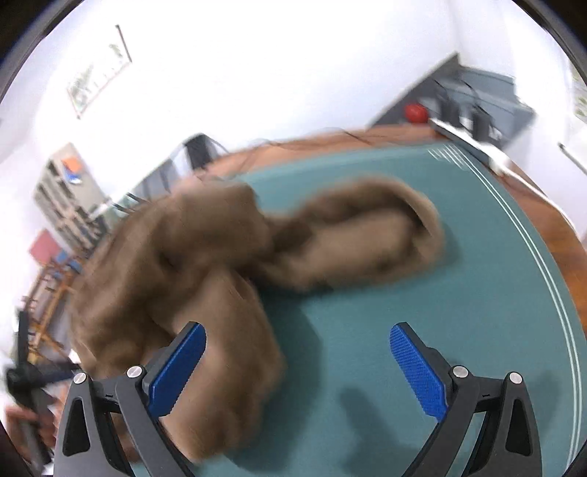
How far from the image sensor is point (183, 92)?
1.361 meters

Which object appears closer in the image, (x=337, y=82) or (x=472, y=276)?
(x=472, y=276)

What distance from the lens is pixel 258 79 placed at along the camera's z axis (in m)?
1.363

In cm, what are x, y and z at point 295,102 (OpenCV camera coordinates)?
(0.3, -127.0, 151.3)

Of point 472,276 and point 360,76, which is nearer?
point 472,276

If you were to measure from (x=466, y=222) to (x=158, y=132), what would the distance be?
90.01 inches

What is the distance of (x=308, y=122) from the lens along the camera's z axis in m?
1.630

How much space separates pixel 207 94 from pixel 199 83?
5.53 inches

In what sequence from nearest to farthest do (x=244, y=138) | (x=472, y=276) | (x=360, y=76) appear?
(x=472, y=276) → (x=360, y=76) → (x=244, y=138)

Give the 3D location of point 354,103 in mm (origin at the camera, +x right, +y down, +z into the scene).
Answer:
(484, -1283, 1501)

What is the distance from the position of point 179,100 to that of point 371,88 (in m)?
1.618

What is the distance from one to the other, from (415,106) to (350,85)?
58.9 cm

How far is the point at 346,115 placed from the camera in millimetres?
1582

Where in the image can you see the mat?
[440,312]

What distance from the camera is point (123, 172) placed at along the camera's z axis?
1748 mm

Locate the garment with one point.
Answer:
(228, 264)

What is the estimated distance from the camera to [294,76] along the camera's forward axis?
136.1 centimetres

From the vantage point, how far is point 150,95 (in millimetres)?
1317

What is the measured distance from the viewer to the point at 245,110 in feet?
5.066

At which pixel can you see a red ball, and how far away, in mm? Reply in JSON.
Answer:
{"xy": [415, 112], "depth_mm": 1420}
